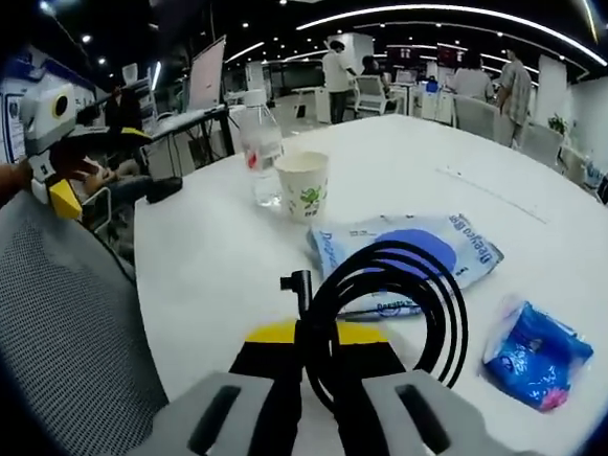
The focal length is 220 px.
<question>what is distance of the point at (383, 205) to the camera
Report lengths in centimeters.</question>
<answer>about 32.2 centimeters</answer>
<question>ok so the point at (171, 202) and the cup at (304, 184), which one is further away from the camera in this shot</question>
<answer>the point at (171, 202)</answer>
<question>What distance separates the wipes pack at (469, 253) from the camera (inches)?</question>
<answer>about 8.2 inches</answer>
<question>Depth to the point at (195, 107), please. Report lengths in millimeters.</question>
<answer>about 687 millimeters</answer>
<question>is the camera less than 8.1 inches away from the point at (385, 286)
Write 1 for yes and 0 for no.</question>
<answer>1</answer>
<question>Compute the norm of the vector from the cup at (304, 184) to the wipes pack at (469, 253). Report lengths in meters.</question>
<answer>about 0.219 meters</answer>
